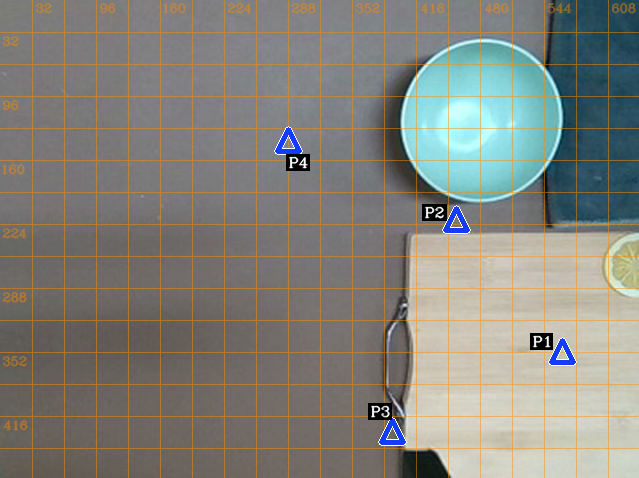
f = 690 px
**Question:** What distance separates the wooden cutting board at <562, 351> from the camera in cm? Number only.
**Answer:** 64.8

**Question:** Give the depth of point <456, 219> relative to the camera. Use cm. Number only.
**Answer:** 63.1

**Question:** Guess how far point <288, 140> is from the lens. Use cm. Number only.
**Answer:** 60.6

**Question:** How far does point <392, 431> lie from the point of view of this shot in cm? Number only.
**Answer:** 65.1

